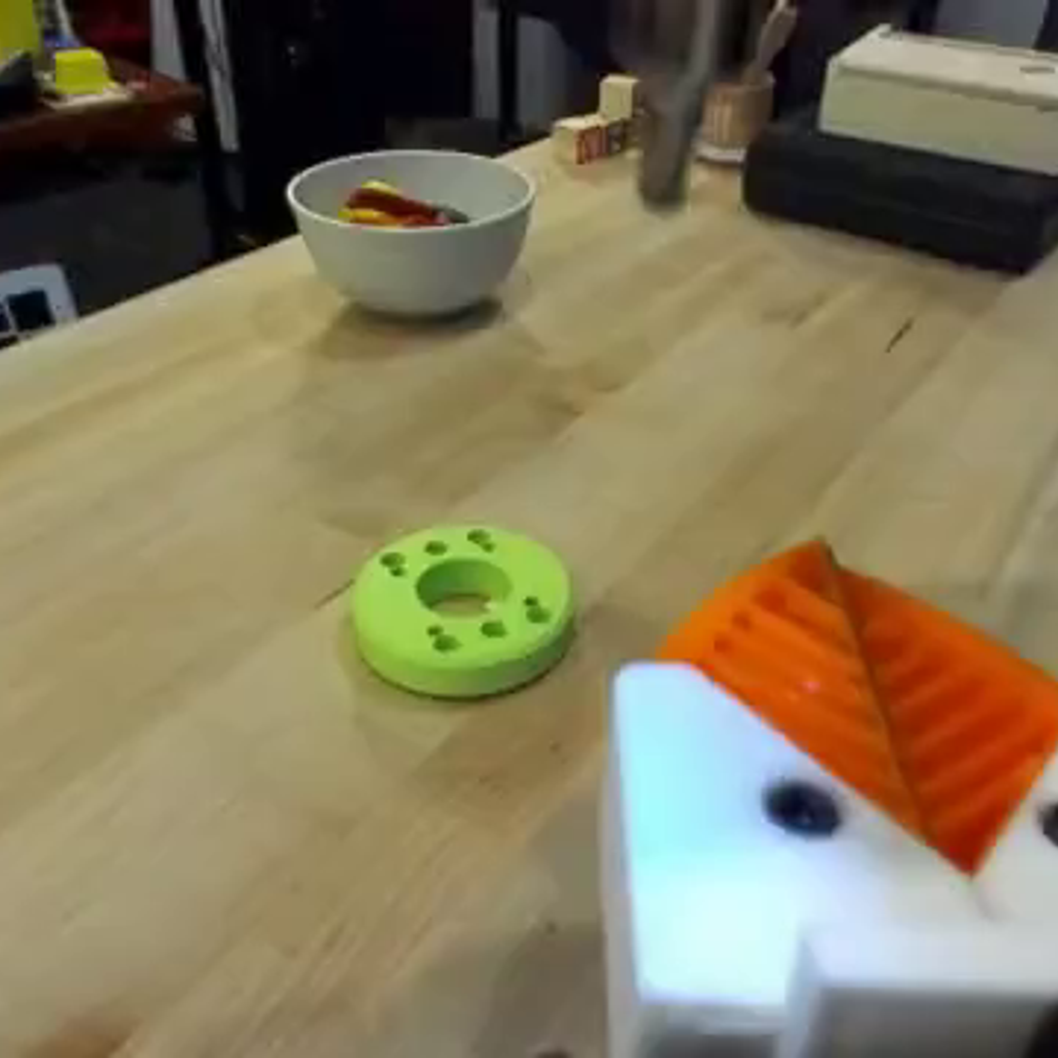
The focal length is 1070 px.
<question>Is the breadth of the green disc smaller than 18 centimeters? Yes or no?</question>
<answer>yes</answer>
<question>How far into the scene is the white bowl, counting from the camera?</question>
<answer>61.9 centimeters</answer>
